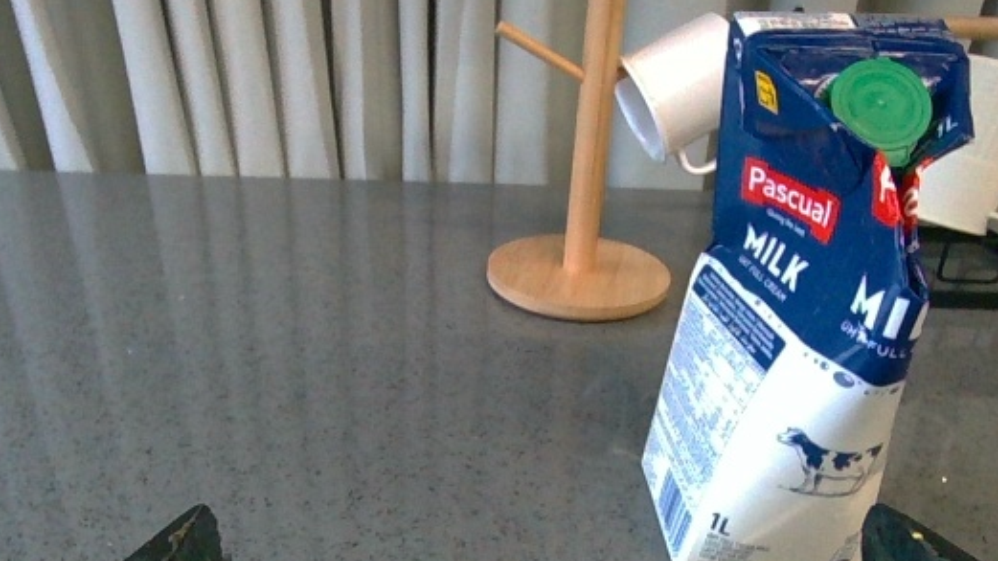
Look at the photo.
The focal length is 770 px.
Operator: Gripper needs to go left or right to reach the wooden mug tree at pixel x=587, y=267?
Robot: right
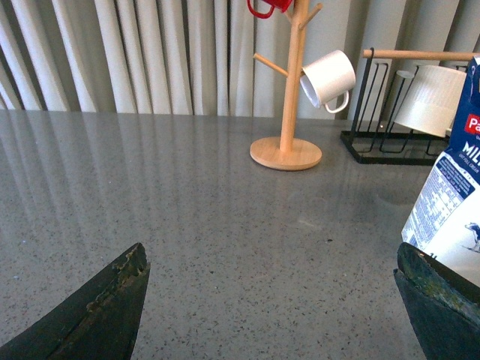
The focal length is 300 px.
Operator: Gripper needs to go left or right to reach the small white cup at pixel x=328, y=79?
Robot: right
